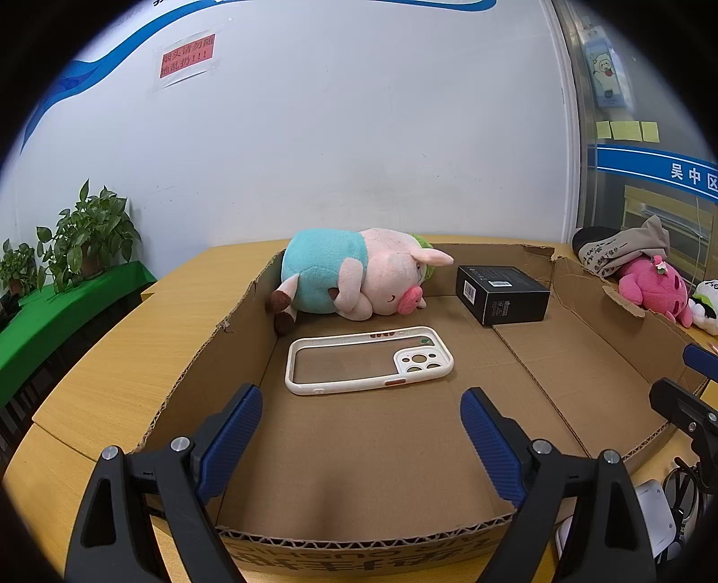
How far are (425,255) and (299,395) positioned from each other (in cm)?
18.9

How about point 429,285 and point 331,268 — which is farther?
point 429,285

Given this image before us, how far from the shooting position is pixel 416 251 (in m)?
0.292

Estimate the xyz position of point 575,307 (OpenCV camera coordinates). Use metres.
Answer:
(0.327, -0.005, 0.326)

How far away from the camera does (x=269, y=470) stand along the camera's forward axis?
153 mm

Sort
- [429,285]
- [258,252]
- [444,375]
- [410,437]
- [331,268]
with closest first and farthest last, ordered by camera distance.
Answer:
[410,437], [444,375], [331,268], [429,285], [258,252]

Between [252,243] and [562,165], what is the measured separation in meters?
1.126

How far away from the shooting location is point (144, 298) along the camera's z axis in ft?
1.564

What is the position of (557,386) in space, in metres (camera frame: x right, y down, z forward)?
(0.186, 0.071, 0.205)

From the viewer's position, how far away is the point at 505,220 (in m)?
0.806

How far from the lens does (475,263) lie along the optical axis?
0.379 m

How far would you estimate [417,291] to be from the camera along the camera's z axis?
0.960 ft

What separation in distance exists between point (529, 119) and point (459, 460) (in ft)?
3.371

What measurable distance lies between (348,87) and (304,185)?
1.113 feet

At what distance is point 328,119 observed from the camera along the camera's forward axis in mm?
656

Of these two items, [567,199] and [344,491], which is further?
[567,199]

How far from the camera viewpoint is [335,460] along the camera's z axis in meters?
0.162
